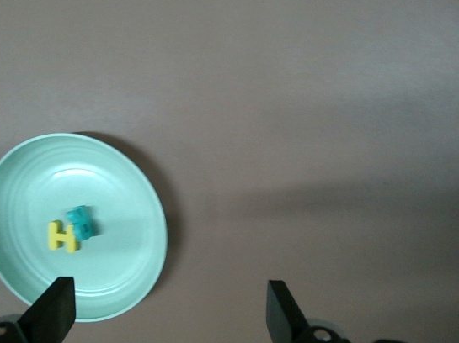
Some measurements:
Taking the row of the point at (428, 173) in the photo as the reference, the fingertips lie below it.
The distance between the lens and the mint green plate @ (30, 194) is 34.9 cm.
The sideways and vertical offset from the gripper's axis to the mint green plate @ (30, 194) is 16.3 cm to the left and 2.2 cm up.
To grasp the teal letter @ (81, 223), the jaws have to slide left.
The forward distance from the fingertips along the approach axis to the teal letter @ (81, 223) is 16.8 cm.
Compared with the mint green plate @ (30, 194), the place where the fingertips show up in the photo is lower.
